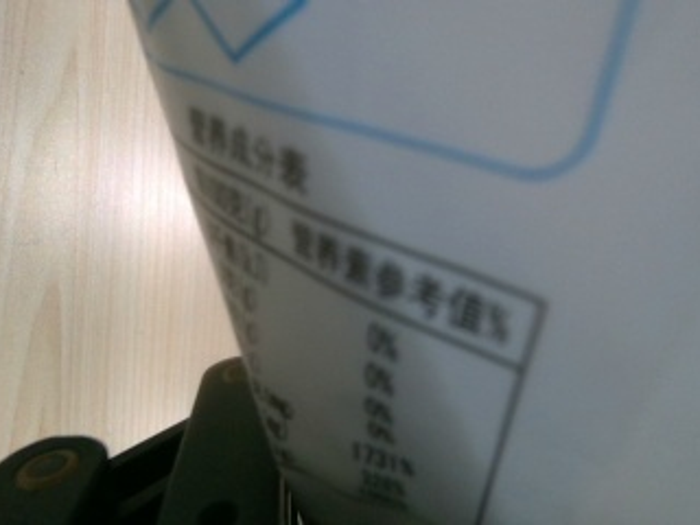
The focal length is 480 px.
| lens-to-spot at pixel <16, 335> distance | 16.0 cm |
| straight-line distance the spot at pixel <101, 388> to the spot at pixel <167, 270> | 7.2 cm |
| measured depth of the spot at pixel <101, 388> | 21.0 cm |
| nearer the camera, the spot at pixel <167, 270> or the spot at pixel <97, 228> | The spot at pixel <97, 228> |
